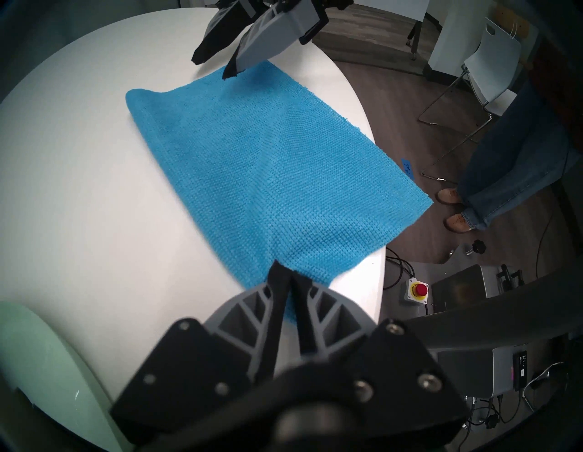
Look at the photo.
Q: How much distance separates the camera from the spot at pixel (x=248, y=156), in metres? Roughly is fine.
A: 0.16 metres
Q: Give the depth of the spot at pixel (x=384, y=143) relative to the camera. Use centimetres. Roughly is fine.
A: 126 centimetres
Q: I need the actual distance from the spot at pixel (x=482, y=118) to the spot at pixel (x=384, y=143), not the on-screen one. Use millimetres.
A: 1175 millimetres
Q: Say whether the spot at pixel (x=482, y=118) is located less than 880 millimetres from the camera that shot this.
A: No
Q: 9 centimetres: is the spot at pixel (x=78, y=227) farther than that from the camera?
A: Yes
